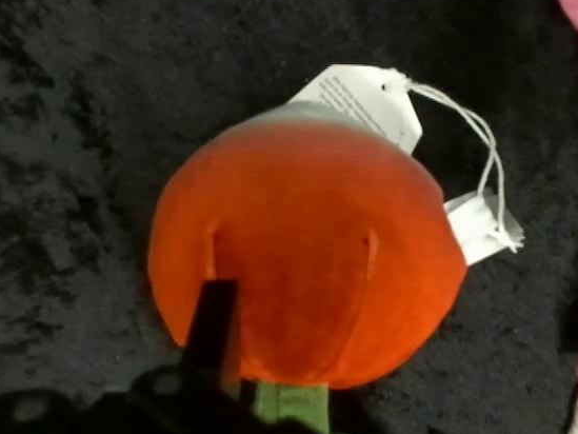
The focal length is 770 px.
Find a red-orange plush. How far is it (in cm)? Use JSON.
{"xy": [302, 210], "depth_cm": 18.3}
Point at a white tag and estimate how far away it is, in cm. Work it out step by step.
Pixel: (349, 89)
Opposite edges: (320, 75), (418, 119)
Apparent size = √((418 − 320)² + (119 − 75)²) = 107 px
Actual size ≈ 3.3 cm
Distance from the camera = focal length × actual size ÷ apparent size = 770 × 3.3 ÷ 107 = 23.7 cm
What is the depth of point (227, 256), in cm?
18.4
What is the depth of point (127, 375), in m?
0.27
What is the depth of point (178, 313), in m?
0.20
